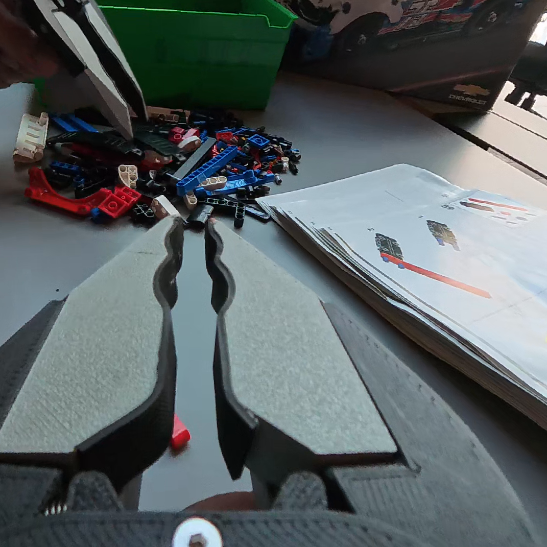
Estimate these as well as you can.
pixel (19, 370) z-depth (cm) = 7.0
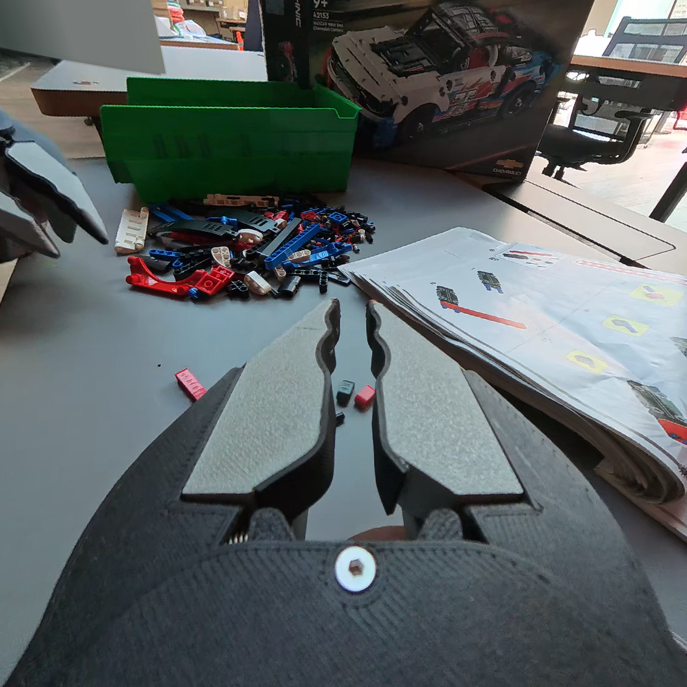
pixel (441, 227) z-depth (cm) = 41.5
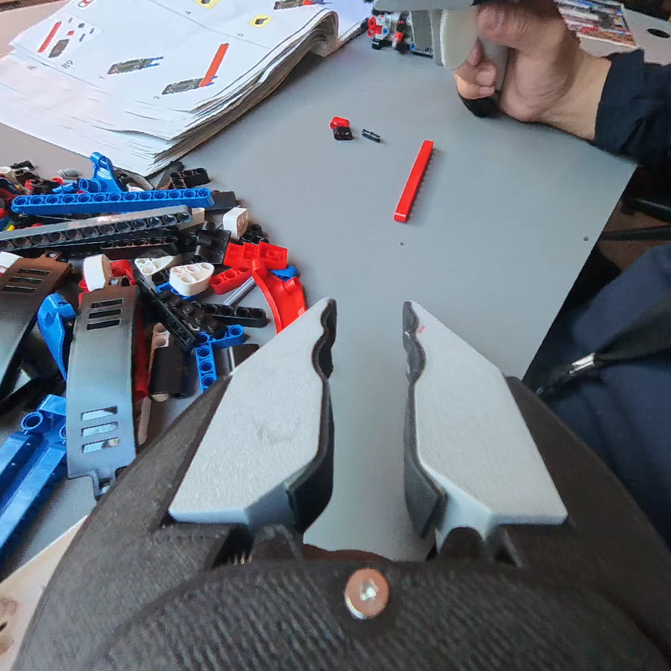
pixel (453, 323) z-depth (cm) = 20.5
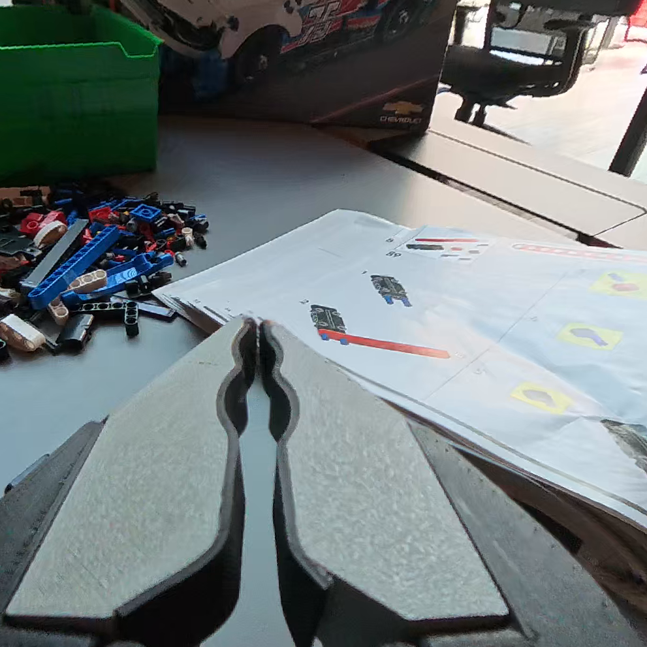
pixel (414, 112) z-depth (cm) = 63.6
